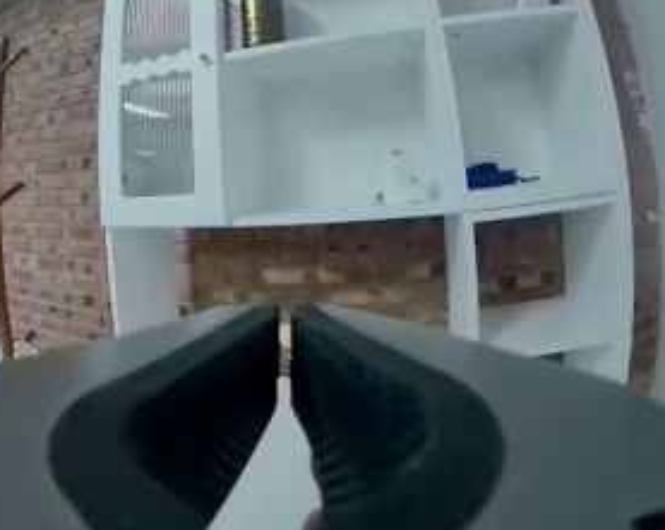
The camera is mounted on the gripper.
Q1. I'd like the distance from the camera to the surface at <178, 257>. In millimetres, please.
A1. Approximately 1019 millimetres

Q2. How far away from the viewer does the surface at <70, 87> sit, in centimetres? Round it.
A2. Approximately 96 centimetres

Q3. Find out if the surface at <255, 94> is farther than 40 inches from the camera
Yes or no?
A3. No

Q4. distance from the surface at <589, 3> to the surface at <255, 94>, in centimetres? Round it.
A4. Approximately 72 centimetres

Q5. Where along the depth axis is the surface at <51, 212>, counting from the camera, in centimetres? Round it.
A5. Approximately 107 centimetres

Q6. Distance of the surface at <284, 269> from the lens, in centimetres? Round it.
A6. Approximately 98 centimetres

